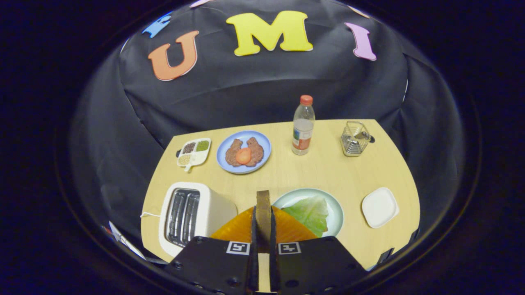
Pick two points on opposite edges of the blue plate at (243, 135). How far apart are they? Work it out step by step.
Real size ≈ 21.2 cm
Edge pixels: (219, 164), (269, 139)
Size in the image = √((269 − 219)² + (164 − 139)²) = 56 px
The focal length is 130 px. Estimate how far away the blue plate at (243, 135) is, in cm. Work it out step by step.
Distance from the camera = focal length × real size / size in the image = 130 × 21.2 / 56 = 49.2 cm
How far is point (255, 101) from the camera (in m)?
0.64
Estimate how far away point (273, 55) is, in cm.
45.3
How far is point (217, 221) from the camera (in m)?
0.20
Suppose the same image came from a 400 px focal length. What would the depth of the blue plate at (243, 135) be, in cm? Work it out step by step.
Distance from the camera = focal length × real size / size in the image = 400 × 21.2 / 56 = 151.4 cm
